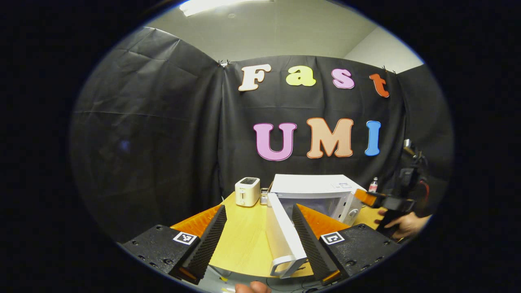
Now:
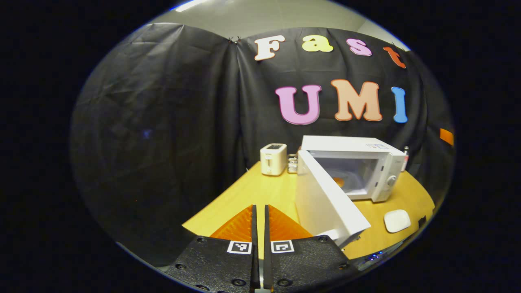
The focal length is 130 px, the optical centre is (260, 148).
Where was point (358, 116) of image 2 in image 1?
[329, 153]
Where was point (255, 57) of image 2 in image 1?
[239, 88]
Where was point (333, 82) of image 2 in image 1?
[308, 121]
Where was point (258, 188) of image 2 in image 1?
[232, 216]
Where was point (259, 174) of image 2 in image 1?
[233, 205]
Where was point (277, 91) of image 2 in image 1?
[255, 127]
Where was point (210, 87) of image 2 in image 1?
[192, 117]
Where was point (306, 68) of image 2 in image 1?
[286, 104]
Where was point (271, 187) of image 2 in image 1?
[244, 216]
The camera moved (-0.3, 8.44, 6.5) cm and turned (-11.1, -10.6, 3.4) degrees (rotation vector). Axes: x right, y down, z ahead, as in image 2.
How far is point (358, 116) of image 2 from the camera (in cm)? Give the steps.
Match in image 1: (329, 153)
Lens distortion: too large to triangulate
Estimated depth ≈ 63.7 cm
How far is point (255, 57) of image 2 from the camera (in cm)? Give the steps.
Match in image 1: (239, 88)
Lens distortion: too large to triangulate
Estimated depth ≈ 82.1 cm
